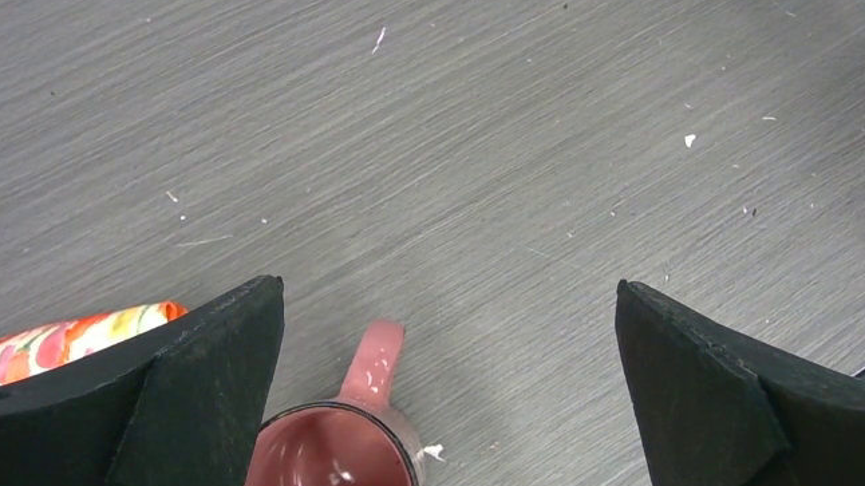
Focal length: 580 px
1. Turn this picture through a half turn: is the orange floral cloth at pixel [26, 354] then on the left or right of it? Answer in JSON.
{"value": "right"}
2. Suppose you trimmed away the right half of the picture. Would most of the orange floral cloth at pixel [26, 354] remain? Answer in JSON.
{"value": "yes"}
